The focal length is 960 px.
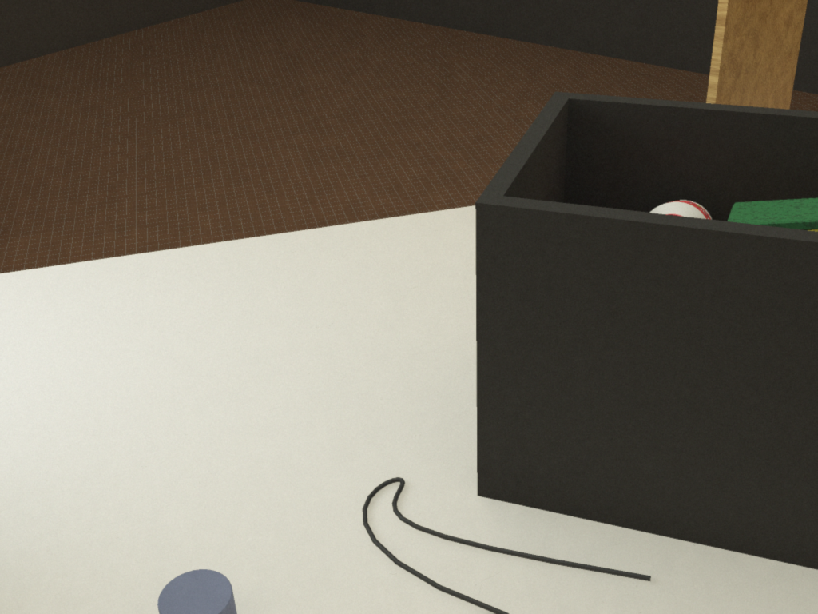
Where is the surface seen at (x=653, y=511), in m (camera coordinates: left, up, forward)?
(-0.155, -0.130, 0.612)

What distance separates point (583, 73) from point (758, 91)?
272.0cm

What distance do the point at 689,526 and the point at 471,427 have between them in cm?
18.1

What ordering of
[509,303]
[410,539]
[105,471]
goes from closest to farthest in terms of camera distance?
1. [509,303]
2. [410,539]
3. [105,471]

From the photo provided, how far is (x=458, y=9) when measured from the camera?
13.335ft

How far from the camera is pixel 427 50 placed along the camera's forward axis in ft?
12.656

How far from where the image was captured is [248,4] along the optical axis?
15.273 feet

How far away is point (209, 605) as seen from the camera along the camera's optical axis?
54.0cm

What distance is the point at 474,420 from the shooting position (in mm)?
732

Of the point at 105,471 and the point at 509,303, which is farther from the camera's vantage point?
the point at 105,471

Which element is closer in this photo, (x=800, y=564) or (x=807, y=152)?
(x=800, y=564)

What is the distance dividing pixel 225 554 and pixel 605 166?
0.382 metres

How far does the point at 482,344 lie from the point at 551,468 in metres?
0.099

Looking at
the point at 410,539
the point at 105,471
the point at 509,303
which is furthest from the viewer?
the point at 105,471

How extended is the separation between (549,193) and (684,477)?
21.6 centimetres

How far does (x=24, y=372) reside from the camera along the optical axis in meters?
0.813

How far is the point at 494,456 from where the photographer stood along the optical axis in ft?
2.088

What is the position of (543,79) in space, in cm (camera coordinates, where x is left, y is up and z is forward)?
(-48.8, 82.3, 348.5)

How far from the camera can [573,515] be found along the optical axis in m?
0.638

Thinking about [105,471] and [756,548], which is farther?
[105,471]

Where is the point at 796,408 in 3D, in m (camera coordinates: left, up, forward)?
(-0.217, -0.057, 0.540)

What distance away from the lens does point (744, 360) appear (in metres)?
0.537

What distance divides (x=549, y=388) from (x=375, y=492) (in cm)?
15.1
